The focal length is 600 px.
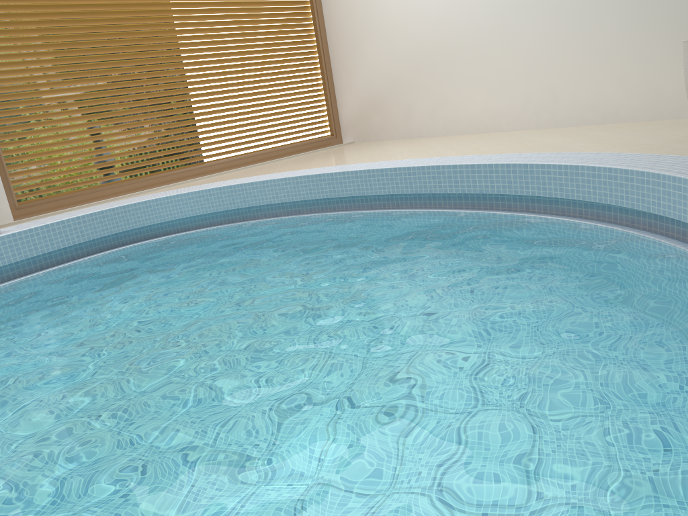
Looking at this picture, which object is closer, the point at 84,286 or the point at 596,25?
the point at 84,286

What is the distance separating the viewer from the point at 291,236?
4215mm

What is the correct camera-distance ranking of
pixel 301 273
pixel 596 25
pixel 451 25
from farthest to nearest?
pixel 451 25 → pixel 596 25 → pixel 301 273

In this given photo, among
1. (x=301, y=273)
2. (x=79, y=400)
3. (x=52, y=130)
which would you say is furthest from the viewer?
(x=52, y=130)

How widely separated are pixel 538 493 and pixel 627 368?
65 centimetres

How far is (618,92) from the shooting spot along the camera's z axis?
5.46 metres

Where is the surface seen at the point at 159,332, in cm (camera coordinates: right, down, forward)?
(-84, 34, 272)

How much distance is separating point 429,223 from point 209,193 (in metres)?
1.95

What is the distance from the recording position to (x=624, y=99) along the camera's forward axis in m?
5.44

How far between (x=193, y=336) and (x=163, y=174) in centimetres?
420

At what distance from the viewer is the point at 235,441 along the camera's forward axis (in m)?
1.72

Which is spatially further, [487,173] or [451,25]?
[451,25]

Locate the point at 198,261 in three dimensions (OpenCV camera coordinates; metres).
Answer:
(-0.96, 0.02, 3.92)

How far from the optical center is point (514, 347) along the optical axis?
2.03 meters

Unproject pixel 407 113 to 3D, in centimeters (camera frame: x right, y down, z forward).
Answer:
(77, -176, 723)

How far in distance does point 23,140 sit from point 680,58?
5914 millimetres

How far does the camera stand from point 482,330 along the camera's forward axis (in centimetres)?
219

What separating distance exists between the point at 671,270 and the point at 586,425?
4.15 ft

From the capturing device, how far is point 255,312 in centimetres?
278

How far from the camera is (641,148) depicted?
3977 mm

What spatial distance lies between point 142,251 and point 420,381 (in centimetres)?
319

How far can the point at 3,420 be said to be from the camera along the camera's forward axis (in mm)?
2081

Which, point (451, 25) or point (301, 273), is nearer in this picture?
point (301, 273)
